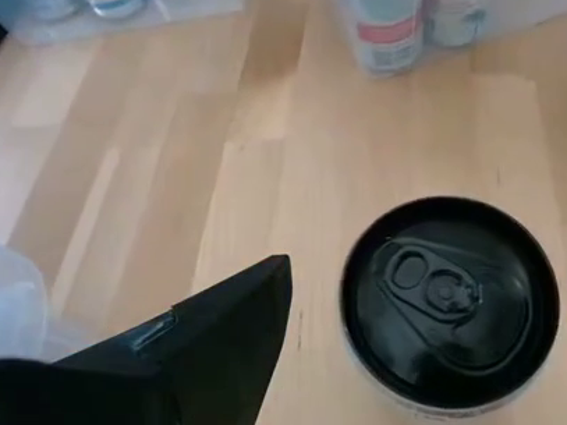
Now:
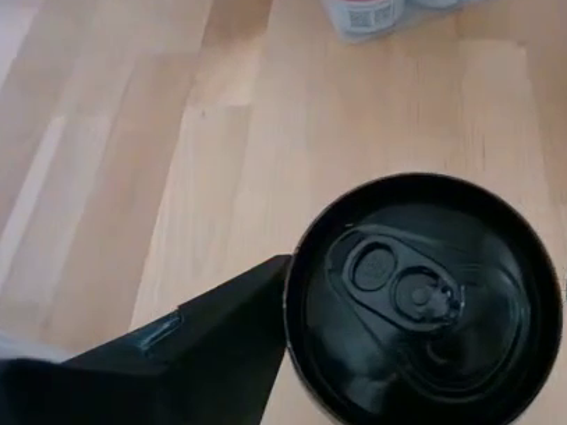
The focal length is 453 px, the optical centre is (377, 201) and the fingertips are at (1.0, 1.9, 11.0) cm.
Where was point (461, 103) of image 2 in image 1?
[476, 133]
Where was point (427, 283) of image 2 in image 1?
[452, 283]
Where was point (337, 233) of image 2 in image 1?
[380, 244]
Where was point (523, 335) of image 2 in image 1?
[528, 324]
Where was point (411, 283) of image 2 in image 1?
[440, 282]
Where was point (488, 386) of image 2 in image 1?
[501, 362]
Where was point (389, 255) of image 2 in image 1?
[421, 261]
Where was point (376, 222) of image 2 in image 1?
[411, 235]
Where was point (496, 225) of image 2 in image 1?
[508, 238]
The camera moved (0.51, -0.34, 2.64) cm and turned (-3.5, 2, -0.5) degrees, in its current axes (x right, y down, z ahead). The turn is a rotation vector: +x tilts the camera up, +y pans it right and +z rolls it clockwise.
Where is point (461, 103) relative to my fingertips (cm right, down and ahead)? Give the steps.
Same point in image 1: (476, 133)
Lens distortion: small
With the camera's turn undone = (476, 133) rotated by (3.5, -2, 0.5) degrees = (461, 106)
Shift in y = 106 - 103 = 3 px, too small to triangulate
Depth ≈ 30.1 cm
Right of the camera = (x - centre x) * depth / focal length = (461 - 377) * 30.1 / 453 = 5.6 cm
Down from the camera = (y - centre y) * depth / focal length = (103 - 201) * 30.1 / 453 = -6.5 cm
Offset = (right, down, depth) - fingertips = (5.6, -6.5, 30.1) - (1.0, 1.9, 11.0) = (4.6, -8.4, 19.1) cm
Would the fingertips close on that exact spot? no
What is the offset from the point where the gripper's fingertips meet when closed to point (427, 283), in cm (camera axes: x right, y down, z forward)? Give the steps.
Same point in image 1: (452, 283)
Lens distortion: small
With the camera's turn undone = (452, 283) rotated by (3.5, -2, 0.5) degrees = (435, 255)
Shift in y = 255 - 283 = -28 px
Pixels from centre = 255 - 201 = 54 px
Depth = (focal length * move down - pixels from centre * move ahead) / shift = (453 * (-0.34) - 54 * 2.64) / (-28) = (-154.02 - 142.56) / (-28) = -296.58 / (-28) = 10.6 cm
Right of the camera = (x - centre x) * depth / focal length = (427 - 377) * 10.6 / 453 = 1.2 cm
Down from the camera = (y - centre y) * depth / focal length = (283 - 201) * 10.6 / 453 = 1.9 cm
Offset = (right, down, depth) - fingertips = (1.2, 1.9, 10.6) - (1.0, 1.9, 11.0) = (0.2, 0.0, -0.4) cm
Would the fingertips close on that exact spot? yes
